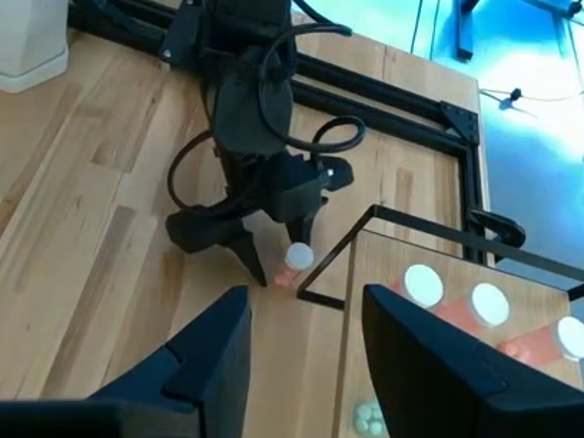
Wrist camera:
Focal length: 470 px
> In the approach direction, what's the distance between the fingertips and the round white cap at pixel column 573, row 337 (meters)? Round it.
about 0.16 meters
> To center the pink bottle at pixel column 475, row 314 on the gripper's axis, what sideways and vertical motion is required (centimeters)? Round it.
right by 12 centimeters, down by 10 centimeters
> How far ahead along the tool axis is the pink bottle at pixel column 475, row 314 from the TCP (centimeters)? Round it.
about 16 centimeters
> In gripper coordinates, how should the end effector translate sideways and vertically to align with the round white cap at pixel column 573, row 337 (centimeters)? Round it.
right by 19 centimeters, down by 12 centimeters
